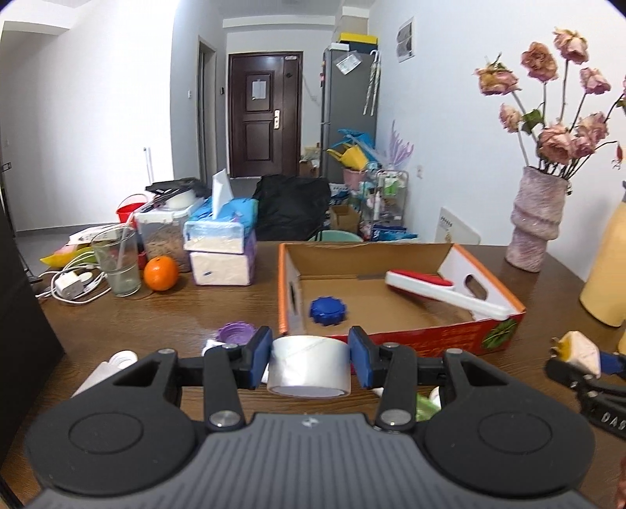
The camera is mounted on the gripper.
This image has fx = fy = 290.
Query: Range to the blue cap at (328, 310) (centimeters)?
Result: 41.5 centimeters
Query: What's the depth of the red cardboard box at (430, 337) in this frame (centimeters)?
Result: 31.0 centimeters
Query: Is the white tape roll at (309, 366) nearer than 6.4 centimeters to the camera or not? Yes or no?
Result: no
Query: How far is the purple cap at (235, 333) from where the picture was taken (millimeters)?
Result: 371 millimeters
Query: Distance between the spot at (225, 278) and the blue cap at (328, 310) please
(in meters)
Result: 0.191 meters
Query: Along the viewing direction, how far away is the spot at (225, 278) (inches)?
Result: 19.3 inches
